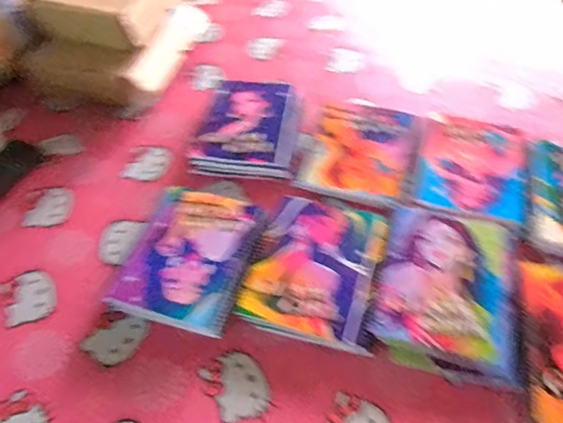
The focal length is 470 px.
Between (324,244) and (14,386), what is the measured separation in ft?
1.403

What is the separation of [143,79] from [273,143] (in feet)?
1.006

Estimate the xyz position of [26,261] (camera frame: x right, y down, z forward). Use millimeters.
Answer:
(-370, 73, 685)

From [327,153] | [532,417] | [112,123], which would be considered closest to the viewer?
[532,417]

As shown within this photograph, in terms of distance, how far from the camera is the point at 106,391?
1.874ft

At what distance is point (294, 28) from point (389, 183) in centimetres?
47.3

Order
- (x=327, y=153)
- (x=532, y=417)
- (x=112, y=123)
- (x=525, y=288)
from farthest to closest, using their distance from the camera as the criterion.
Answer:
(x=112, y=123), (x=327, y=153), (x=525, y=288), (x=532, y=417)

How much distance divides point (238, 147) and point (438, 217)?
0.329 metres

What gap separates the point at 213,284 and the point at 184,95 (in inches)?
17.15

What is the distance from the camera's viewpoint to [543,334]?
56.3cm

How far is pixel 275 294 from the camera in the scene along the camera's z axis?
1.997 feet

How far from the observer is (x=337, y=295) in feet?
1.977

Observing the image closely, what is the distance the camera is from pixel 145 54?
0.896 m

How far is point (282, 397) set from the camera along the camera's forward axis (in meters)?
0.560

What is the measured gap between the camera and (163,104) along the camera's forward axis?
892 millimetres

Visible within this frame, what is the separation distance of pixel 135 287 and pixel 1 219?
0.280 metres

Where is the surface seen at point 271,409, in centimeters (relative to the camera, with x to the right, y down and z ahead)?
(-1.1, 23.2, 55.3)

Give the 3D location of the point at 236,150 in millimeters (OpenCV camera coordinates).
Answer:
(-74, -99, 764)

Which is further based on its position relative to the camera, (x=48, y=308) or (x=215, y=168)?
(x=215, y=168)

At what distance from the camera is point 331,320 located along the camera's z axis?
58.2cm

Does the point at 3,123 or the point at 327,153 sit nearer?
the point at 327,153

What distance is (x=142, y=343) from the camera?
0.604 metres
